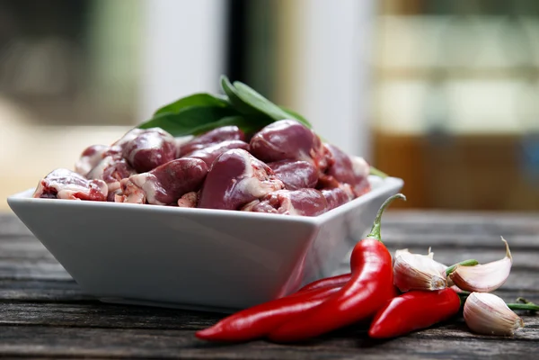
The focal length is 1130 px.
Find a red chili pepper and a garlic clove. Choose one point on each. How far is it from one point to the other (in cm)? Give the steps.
Red chili pepper: pixel (351, 294), depth ≈ 47.9 cm
Garlic clove: pixel (483, 274), depth ≈ 52.2 cm
Difference in the image plane ≈ 6.4 cm
Depth difference = 52.2 - 47.9 = 4.3 cm
Straight-line distance = sqrt(difference in the image plane^2 + depth difference^2) = sqrt(6.4^2 + 4.3^2) = 7.7 cm
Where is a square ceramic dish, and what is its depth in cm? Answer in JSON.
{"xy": [197, 247], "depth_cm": 48.6}
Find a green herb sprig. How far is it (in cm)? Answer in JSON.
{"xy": [223, 112], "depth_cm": 60.3}
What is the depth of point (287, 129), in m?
0.538
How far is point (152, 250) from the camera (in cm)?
49.7
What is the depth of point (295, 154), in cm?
53.8
